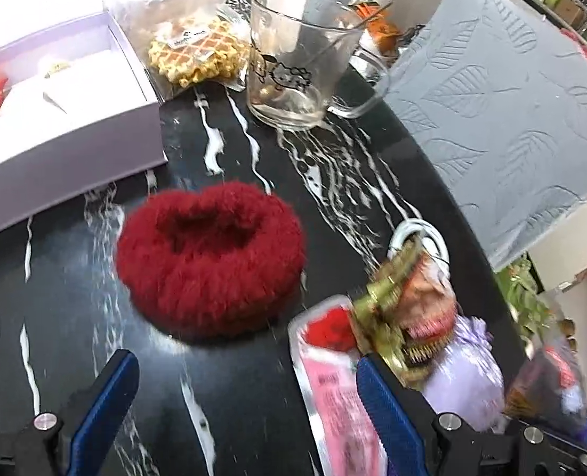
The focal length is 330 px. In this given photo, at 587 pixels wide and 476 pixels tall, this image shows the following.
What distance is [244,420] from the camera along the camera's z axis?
0.16 m

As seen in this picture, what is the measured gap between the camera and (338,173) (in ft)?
0.87

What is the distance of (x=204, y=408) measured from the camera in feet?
0.51

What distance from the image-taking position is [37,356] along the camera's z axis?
0.14 metres

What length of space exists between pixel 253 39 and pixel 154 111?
9.4 cm

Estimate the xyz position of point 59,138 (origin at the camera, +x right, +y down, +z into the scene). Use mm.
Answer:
(-140, -66, 158)

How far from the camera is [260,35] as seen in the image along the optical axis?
0.663 feet

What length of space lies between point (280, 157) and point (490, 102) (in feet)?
1.31

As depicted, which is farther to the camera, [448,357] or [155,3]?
[155,3]

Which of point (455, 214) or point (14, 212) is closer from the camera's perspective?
point (14, 212)

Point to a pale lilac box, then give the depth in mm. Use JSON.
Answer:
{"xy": [33, 155], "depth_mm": 153}

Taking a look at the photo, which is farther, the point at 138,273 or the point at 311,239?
the point at 311,239

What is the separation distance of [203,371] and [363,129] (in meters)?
0.26

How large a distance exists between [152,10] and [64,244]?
24.0 cm

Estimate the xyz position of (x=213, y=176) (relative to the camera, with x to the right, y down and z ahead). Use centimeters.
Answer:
(-5.8, -4.6, 23.5)

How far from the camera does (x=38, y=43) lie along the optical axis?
231 millimetres

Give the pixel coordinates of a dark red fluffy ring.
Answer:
(212,255)

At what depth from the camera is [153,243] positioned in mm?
151

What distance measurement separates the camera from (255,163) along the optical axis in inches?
9.90
